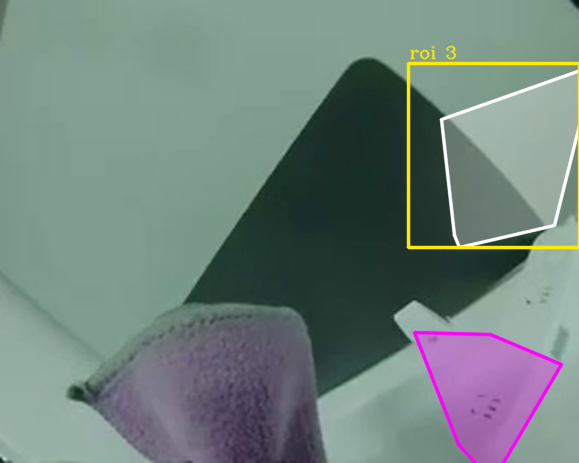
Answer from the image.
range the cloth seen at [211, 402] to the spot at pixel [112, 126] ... 62.7 centimeters
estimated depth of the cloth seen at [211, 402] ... 8.7 centimeters
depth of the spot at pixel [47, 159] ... 64.3 centimeters
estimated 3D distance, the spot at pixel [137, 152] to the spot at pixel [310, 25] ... 36.2 centimeters
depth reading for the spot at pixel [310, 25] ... 44.5 centimeters
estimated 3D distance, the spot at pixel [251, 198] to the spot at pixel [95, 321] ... 64.2 centimeters
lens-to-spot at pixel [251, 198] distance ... 56.5 centimeters
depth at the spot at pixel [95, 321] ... 83.5 centimeters
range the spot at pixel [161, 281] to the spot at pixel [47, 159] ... 38.8 centimeters
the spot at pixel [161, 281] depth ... 69.7 centimeters
